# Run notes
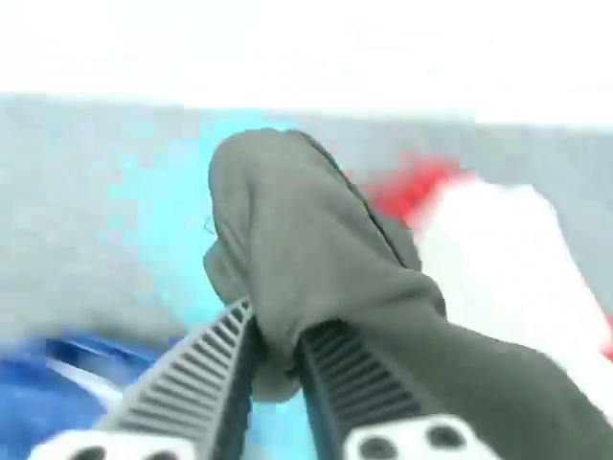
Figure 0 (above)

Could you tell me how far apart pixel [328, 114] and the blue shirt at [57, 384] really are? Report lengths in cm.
~29.8 cm

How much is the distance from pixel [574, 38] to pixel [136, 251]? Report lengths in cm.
Estimated: 41.5 cm.

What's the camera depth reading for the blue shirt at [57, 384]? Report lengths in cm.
It's about 32.0 cm away.

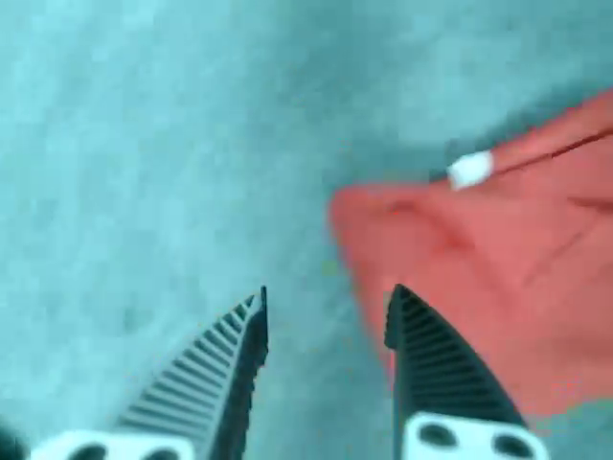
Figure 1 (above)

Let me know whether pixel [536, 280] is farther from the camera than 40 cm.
No

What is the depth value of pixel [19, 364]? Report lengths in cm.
Pixel [19, 364] sits about 23.5 cm away.

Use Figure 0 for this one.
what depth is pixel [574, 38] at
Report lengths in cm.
I'd say 37.2 cm.

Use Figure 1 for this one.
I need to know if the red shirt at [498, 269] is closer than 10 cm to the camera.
No

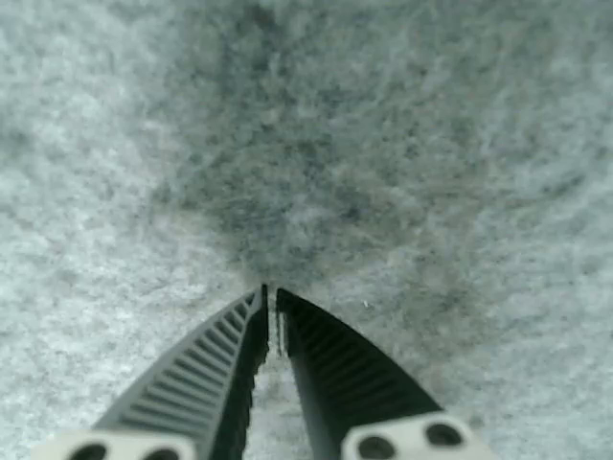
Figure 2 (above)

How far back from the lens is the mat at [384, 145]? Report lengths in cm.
Looks like 10.2 cm.

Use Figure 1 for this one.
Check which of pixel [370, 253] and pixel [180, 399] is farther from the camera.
I'd go with pixel [370, 253].

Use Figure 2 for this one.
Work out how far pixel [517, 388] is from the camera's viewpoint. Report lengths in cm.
Roughly 17.3 cm.

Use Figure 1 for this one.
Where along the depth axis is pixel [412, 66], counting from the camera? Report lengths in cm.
Close to 19.9 cm.

